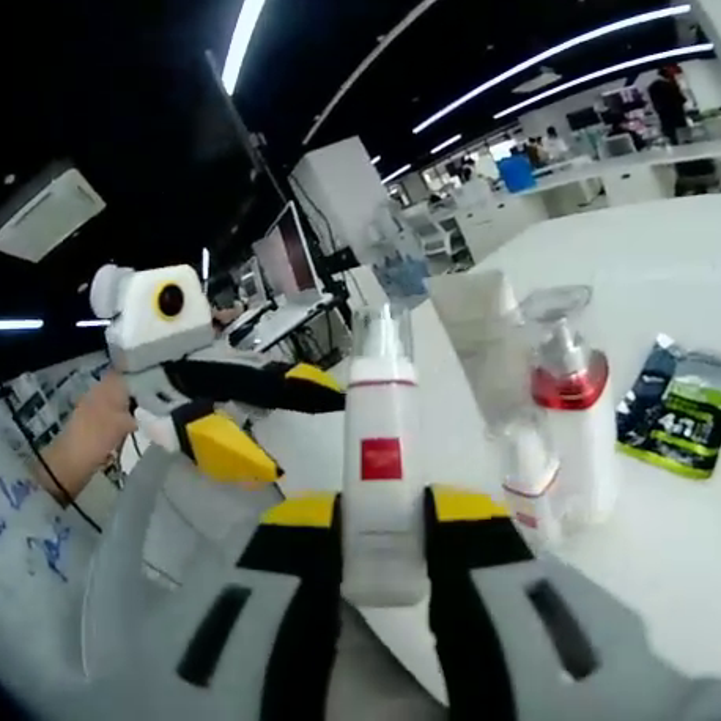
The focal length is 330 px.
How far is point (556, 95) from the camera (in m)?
3.523
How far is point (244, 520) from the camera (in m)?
0.326
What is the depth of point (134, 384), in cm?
16.0
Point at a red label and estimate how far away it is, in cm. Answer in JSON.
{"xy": [381, 452], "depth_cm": 10.9}
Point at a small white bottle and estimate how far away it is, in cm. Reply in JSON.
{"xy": [384, 572], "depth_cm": 9.1}
